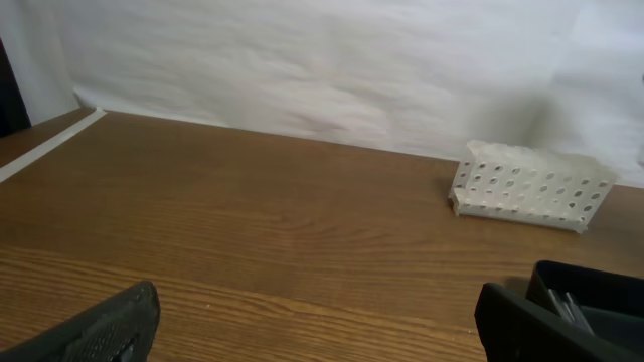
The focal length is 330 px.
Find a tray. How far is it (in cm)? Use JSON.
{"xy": [604, 287], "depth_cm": 32.1}
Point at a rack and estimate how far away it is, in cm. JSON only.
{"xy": [528, 186], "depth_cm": 43.1}
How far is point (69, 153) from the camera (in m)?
0.50
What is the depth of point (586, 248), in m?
0.42
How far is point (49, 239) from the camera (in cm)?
34.3
